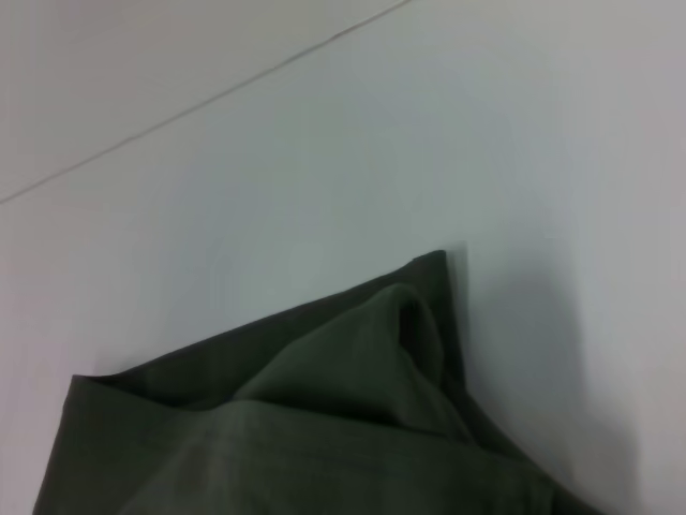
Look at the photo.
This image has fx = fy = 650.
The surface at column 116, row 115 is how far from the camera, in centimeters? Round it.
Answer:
I'd say 46 cm.
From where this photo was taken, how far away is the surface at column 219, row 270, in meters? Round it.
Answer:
The camera is 0.34 m from the surface at column 219, row 270.
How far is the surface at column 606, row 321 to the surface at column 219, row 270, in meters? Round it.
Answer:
About 0.20 m apart.
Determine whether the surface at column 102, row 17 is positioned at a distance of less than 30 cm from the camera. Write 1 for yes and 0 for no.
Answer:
0
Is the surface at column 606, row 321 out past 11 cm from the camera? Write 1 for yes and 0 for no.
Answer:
1
